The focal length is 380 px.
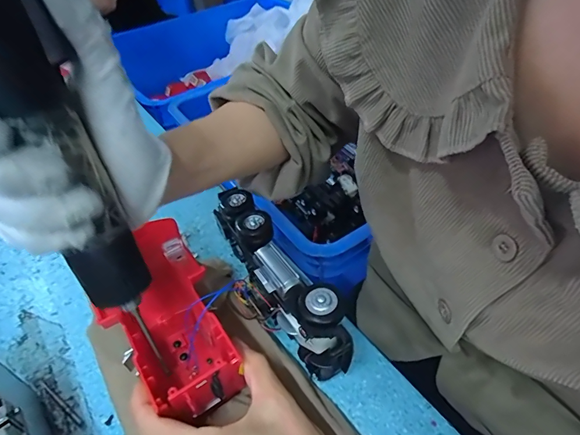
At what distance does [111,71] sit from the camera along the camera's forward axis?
0.591ft

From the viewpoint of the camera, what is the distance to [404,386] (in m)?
0.30

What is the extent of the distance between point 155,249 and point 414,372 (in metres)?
0.27

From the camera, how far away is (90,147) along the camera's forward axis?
0.18 metres

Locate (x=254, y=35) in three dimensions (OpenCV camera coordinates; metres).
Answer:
(-0.107, -0.545, 1.150)

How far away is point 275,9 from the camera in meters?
1.13

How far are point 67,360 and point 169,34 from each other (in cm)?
101.8

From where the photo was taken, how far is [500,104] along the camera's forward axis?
0.16 metres

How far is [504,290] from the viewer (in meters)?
0.22

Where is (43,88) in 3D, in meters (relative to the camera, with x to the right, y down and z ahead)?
(-0.107, -0.056, 0.167)

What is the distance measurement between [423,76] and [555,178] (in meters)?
0.10

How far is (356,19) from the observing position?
217 millimetres

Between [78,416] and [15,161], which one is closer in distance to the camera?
[15,161]

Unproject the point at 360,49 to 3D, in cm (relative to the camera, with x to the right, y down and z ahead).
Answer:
(4.1, -9.8, 22.3)

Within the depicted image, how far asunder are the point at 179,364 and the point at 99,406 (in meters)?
0.09

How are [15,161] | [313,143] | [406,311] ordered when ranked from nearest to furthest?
[15,161] → [313,143] → [406,311]

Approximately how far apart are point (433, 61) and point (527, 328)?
154mm

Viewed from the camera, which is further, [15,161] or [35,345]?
[35,345]

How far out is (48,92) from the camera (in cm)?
16.8

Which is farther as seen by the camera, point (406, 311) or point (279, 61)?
point (406, 311)

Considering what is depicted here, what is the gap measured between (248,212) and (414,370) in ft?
0.72

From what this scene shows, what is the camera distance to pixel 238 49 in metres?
1.16

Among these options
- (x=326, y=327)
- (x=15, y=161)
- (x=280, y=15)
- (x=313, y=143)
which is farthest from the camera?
(x=280, y=15)
